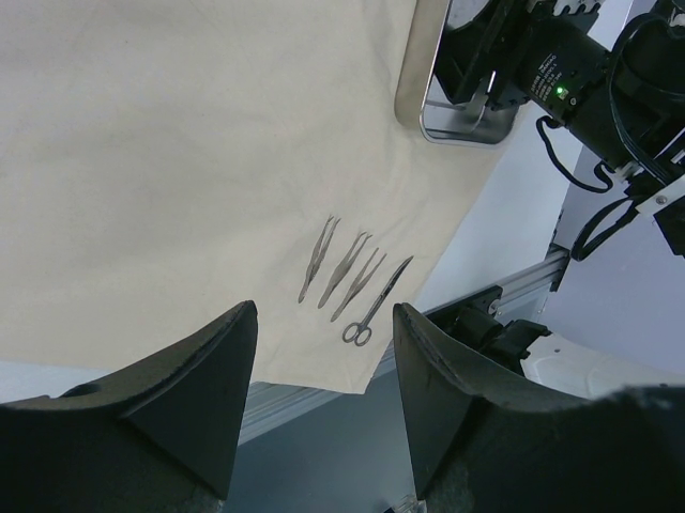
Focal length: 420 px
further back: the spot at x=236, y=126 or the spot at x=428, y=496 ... The spot at x=236, y=126.
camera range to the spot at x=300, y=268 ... 43.0 cm.
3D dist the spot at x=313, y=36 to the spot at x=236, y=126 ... 9.5 cm.
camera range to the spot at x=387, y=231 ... 48.4 cm.
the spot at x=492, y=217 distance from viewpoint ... 60.7 cm.
